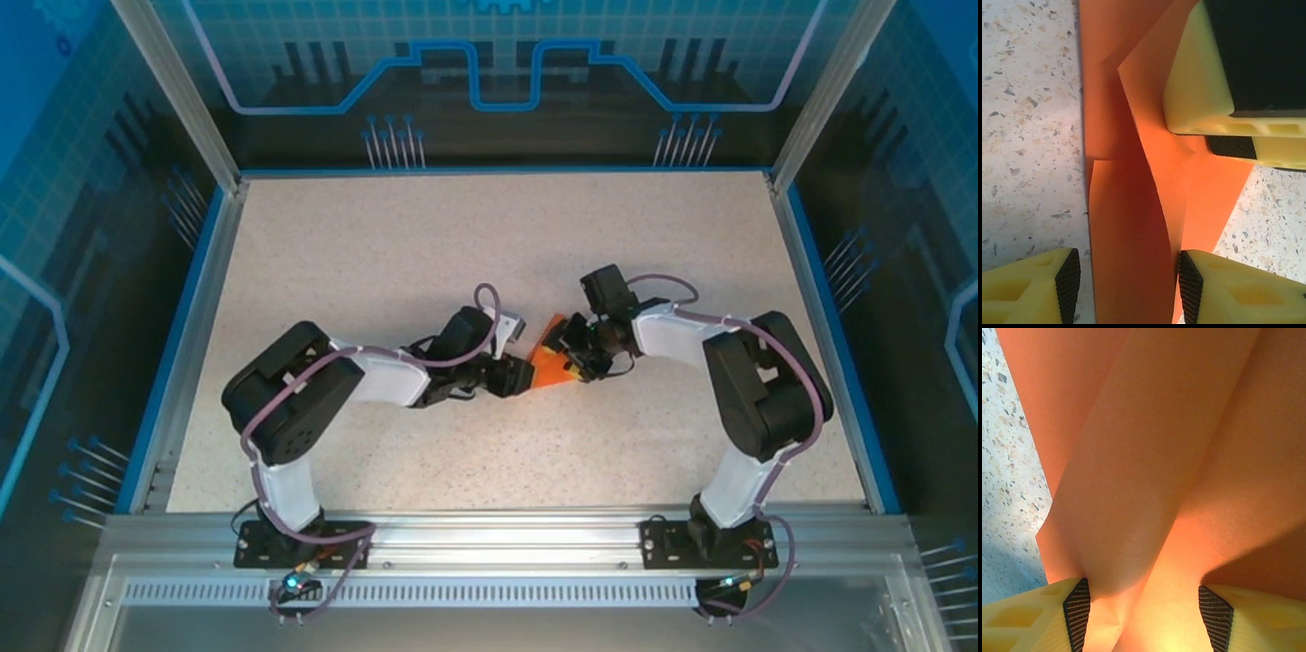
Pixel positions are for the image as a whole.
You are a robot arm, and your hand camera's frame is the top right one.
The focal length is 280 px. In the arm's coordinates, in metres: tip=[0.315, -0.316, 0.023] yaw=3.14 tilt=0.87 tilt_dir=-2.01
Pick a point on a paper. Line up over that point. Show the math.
Paper: at (1140, 204)
Spot straight below the gripper: (1115, 260)
Gap right in the image ≈ 0.010 m
Gap up in the image ≈ 0.022 m
Image right, in the arm's axes = (cos(yaw), sin(yaw)) = (cos(3.14), sin(3.14)) = (-1.000, 0.002)
Image up, in the arm's axes = (-sin(yaw), cos(yaw)) = (-0.002, -1.000)
Move = gap right * image right + gap up * image up = 0.010 * (-1.000, 0.002) + 0.022 * (-0.002, -1.000) = (-0.010, -0.022) m
New position = tip + move = (0.315, -0.316) + (-0.010, -0.022) = (0.305, -0.338) m
Distance to move = sqrt((-0.010)^2 + (-0.022)^2) = 0.024 m
Already lined up (within 0.02 m)? 0.024 >= 0.02, so no
